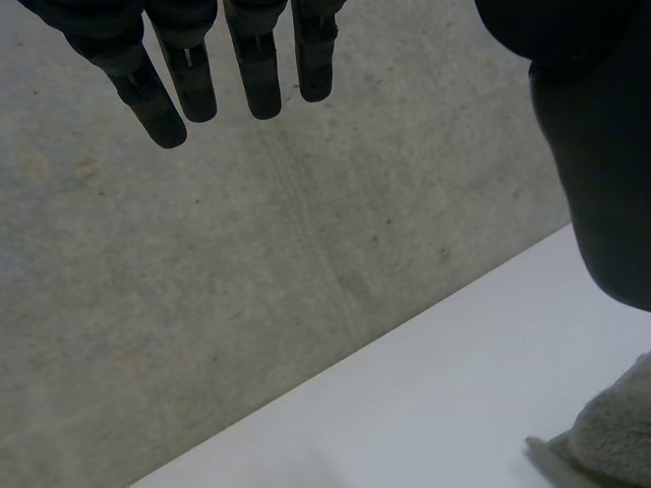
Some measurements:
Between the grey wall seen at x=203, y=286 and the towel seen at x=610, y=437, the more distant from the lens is the grey wall.
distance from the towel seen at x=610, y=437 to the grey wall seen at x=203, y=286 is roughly 485 mm
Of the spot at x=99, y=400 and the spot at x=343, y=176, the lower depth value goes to the spot at x=99, y=400.
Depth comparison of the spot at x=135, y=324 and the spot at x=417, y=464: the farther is the spot at x=135, y=324.
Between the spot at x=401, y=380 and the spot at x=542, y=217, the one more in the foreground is the spot at x=401, y=380.
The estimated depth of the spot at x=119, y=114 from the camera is 537 mm.
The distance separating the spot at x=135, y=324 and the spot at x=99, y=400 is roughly 108 mm.
